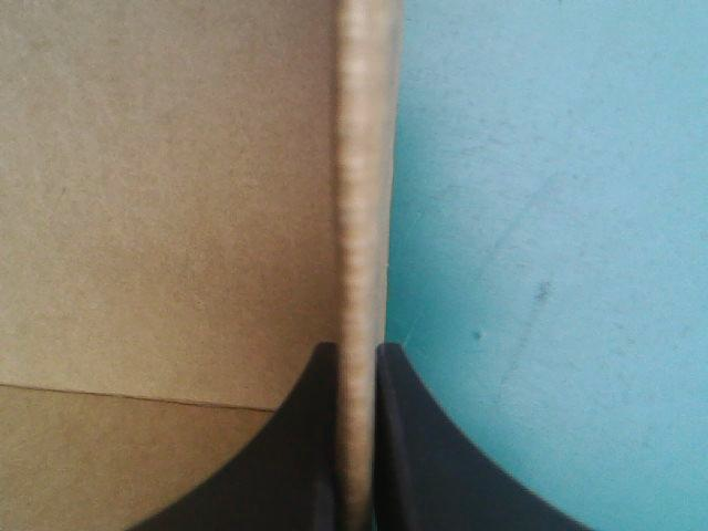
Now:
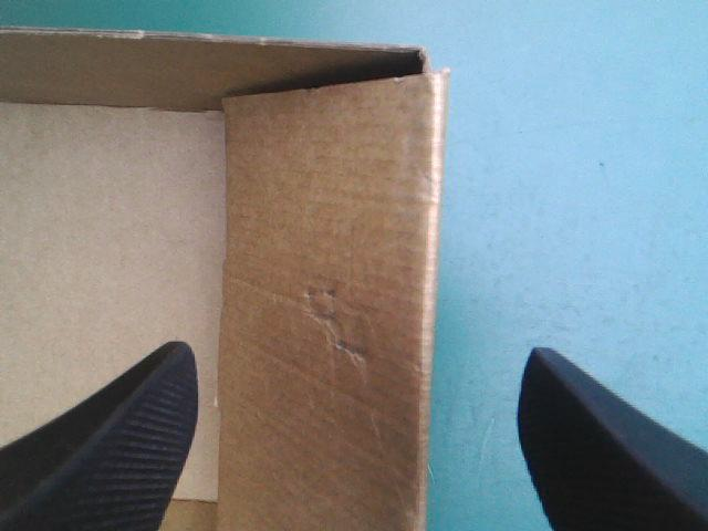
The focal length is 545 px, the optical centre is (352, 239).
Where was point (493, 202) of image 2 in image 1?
[456, 22]
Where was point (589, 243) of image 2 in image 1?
[534, 68]
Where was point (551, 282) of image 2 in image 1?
[494, 100]
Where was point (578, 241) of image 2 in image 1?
[525, 65]
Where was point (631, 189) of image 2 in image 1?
[581, 23]
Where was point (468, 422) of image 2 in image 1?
[399, 214]
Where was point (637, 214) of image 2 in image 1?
[583, 46]
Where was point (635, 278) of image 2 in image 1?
[570, 104]
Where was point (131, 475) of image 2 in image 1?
on the gripper
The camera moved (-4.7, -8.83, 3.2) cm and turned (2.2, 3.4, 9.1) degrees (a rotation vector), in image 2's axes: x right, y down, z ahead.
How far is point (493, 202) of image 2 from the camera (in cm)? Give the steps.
Match in image 1: (456, 22)
Lens distortion: small
Without the rotation = (456, 22) rotated by (-2.2, -3.4, -9.1) degrees = (389, 37)
Disparity in y = 37 − 202 = -165 px
Pixels from centre = 37 − 239 = -202 px
Depth = (focal length × move down − pixels from centre × move ahead) / disparity = (545 × (-8.83) − (-202) × 3.2) / (-165) = (-4812.35 − (-646.4)) / (-165) = -4165.95 / (-165) = 25.2 cm
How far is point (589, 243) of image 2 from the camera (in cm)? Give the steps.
Match in image 1: (534, 68)
Lens distortion: small
Without the rotation = (534, 68) rotated by (-2.2, -3.4, -9.1) degrees = (470, 70)
Disparity in y = 70 − 243 = -173 px
Pixels from centre = 70 − 239 = -169 px
Depth = (focal length × move down − pixels from centre × move ahead) / disparity = (545 × (-8.83) − (-169) × 3.2) / (-173) = (-4812.35 − (-540.8)) / (-173) = -4271.55 / (-173) = 24.7 cm
